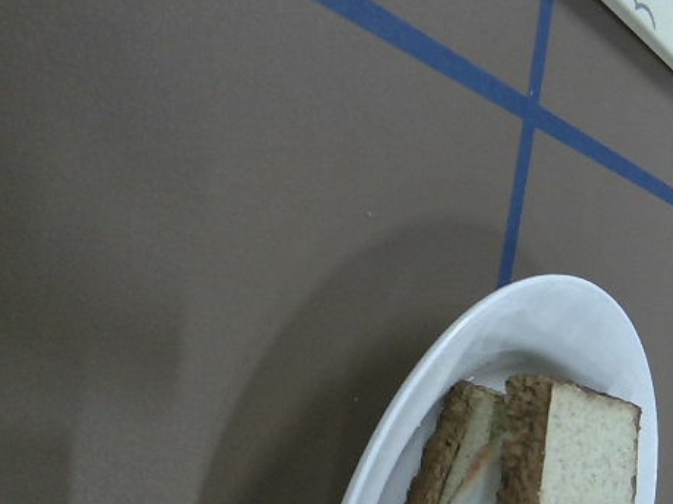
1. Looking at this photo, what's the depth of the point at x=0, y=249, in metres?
~0.152 metres
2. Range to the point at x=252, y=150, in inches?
~7.7 inches
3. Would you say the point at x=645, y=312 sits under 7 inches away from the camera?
No
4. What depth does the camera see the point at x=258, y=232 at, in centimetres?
~19.8 centimetres
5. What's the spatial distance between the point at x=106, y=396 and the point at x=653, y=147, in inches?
~13.1 inches
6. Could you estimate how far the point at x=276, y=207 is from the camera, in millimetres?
~202 millimetres
